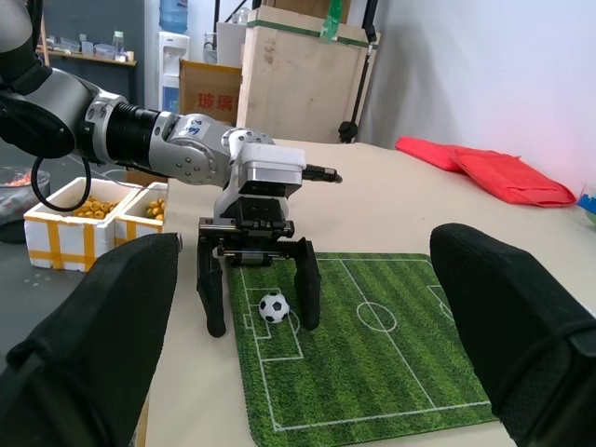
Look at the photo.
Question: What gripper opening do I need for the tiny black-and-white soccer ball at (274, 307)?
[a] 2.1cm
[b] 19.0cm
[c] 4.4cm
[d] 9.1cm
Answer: [a]

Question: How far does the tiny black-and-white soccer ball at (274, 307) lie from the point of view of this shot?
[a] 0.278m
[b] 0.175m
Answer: [a]

